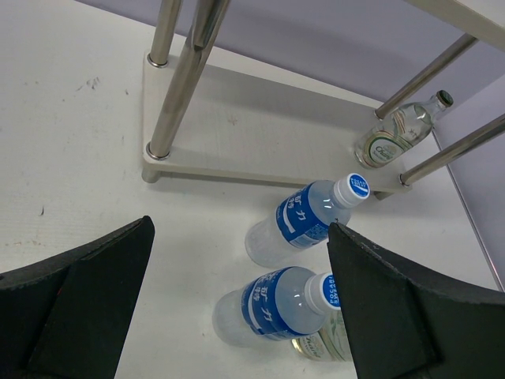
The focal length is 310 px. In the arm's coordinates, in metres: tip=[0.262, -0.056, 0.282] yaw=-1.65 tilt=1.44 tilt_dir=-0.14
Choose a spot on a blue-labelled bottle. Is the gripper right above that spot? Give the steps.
Blue-labelled bottle: at (286, 304)
Going straight down, the gripper lands at: (147, 313)
Gap right in the picture ~ 0.091 m
Gap up in the picture ~ -0.008 m, after correcting for the viewing angle (in raw pixels, the point is above the landing spot)
Picture right, in the arm's axes = (cos(yaw), sin(yaw)) = (cos(-1.65), sin(-1.65)) = (-0.079, -0.997)
Picture up, in the arm's axes = (-sin(yaw), cos(yaw)) = (0.997, -0.079)
Move = gap right * picture right + gap up * picture up = 0.091 * (-0.079, -0.997) + (-0.008) * (0.997, -0.079) = (-0.015, -0.090) m
Target = tip + move = (0.262, -0.056) + (-0.015, -0.090) = (0.247, -0.146) m
Distance to move = sqrt((-0.015)**2 + (-0.090)**2) = 0.091 m
Lined up (within 0.02 m)? 0.091 >= 0.02, so no
